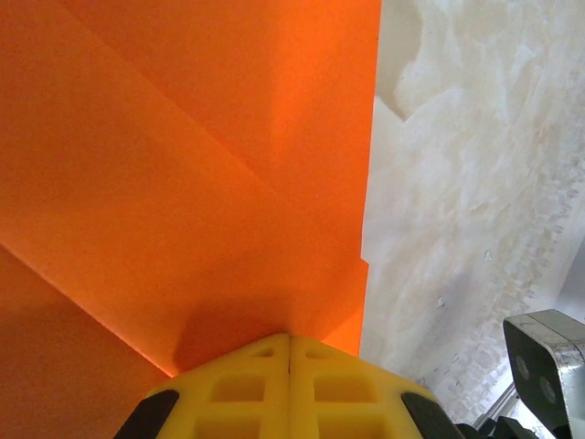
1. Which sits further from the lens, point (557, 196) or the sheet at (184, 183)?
point (557, 196)
